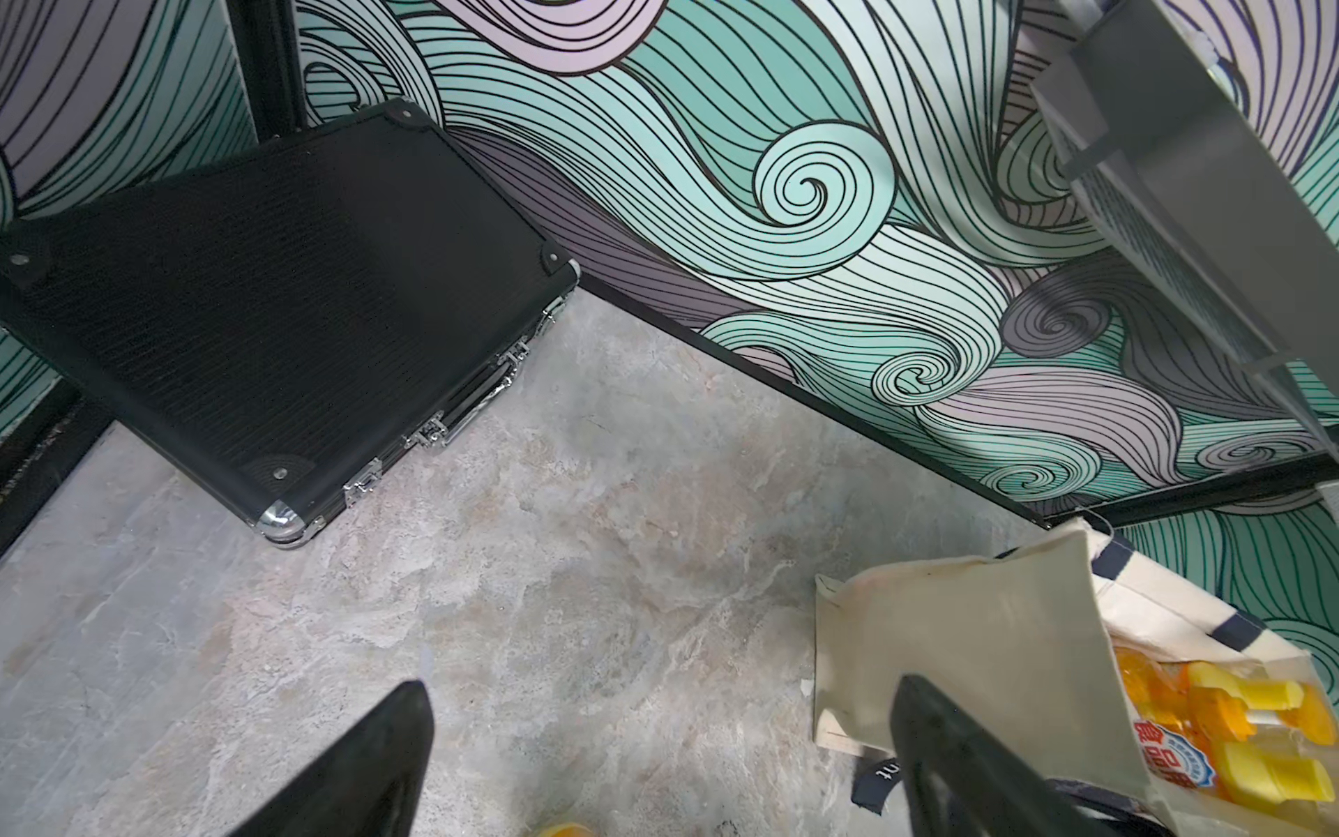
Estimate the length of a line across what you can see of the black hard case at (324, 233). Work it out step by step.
Real size ≈ 30.0 cm
Edges: (136, 435), (431, 120)
Size in pixels = √((431 − 136)² + (435 − 120)²) = 432 px
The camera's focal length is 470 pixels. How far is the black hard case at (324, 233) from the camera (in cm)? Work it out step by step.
Depth = focal length × real size / size in pixels = 470 × 30.0 / 432 = 32.6 cm
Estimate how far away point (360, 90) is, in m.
0.405
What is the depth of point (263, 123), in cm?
40.6
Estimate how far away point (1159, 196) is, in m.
0.237
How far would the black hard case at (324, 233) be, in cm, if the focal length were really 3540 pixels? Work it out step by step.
Depth = focal length × real size / size in pixels = 3540 × 30.0 / 432 = 245.8 cm
